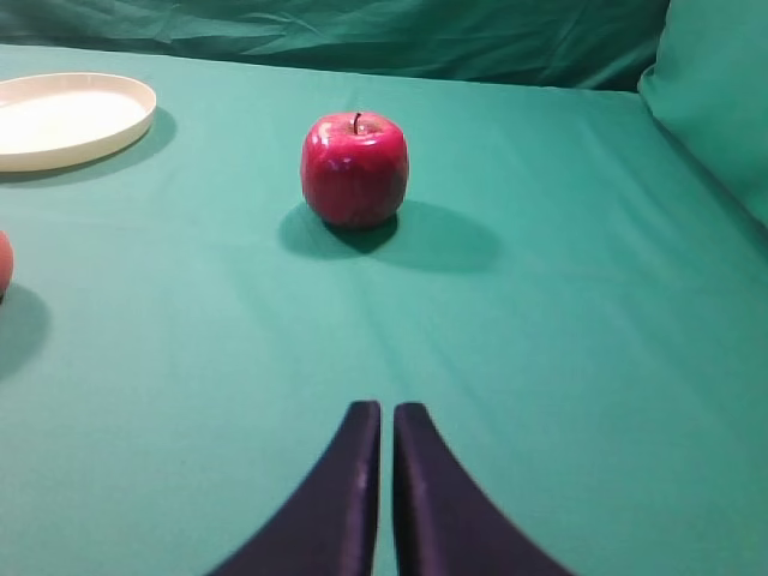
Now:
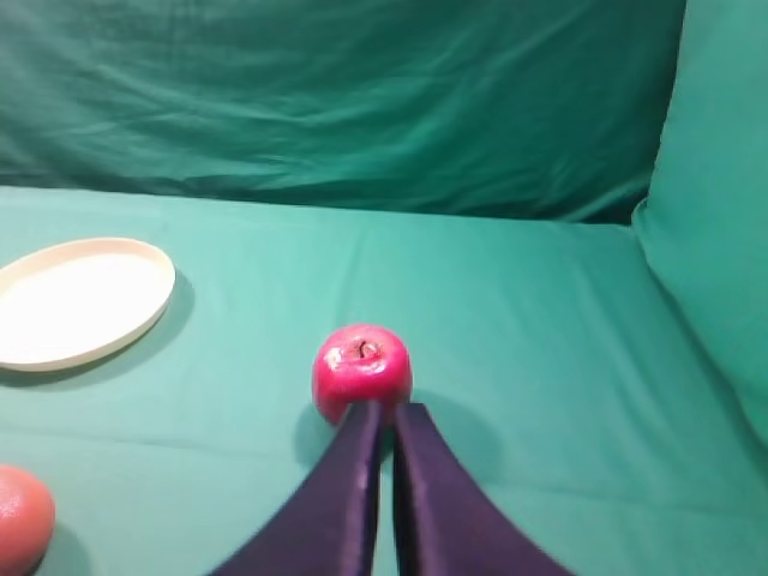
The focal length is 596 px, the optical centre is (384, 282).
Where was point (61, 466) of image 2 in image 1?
[29, 244]
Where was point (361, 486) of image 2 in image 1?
on the gripper
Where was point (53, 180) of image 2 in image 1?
[34, 41]
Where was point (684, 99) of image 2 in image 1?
out of view
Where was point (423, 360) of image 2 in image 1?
[419, 179]
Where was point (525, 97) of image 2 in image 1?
out of view
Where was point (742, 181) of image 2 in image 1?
out of view
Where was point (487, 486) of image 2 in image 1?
[485, 270]
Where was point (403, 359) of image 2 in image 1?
[400, 139]
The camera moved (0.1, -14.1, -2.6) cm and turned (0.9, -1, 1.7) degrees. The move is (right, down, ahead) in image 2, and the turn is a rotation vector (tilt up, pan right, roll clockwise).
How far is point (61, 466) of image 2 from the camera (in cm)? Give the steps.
Match in image 1: (29, 244)
Lens distortion: small
Corrected for the turn = (29, 244) rotated by (-0.9, 1, -1.7) degrees = (42, 264)
Parallax in y = 264 − 466 = -202 px
Pixels from centre = 264 − 282 = -18 px
Depth = (focal length × move down − pixels from centre × move ahead) ÷ parallax = (596 × (-14.1) − (-18) × (-2.6)) ÷ (-202) = (-8403.6 − 46.8) ÷ (-202) = -8450.4 ÷ (-202) = 41.8 cm
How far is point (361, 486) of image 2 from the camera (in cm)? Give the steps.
Match in image 1: it moves with the camera, so can't triangulate
Depth ≈ 8.8 cm
